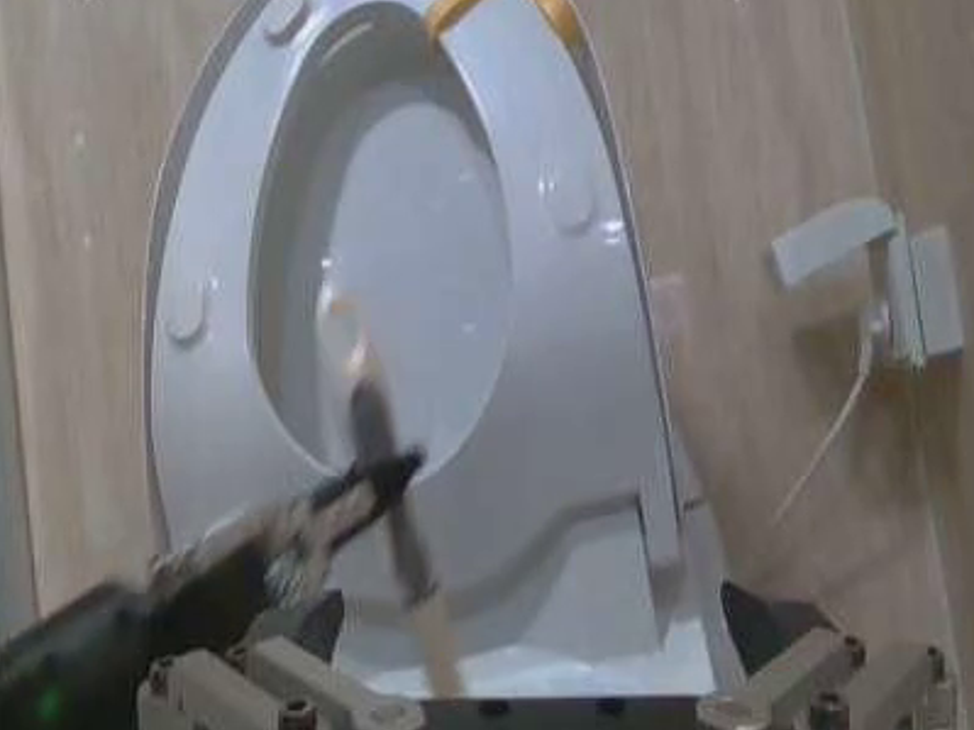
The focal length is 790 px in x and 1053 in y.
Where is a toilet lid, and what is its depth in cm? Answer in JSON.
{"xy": [369, 162], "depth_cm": 67.1}
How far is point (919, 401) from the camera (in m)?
0.78
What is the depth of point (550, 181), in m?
0.56
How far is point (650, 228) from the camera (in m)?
0.86
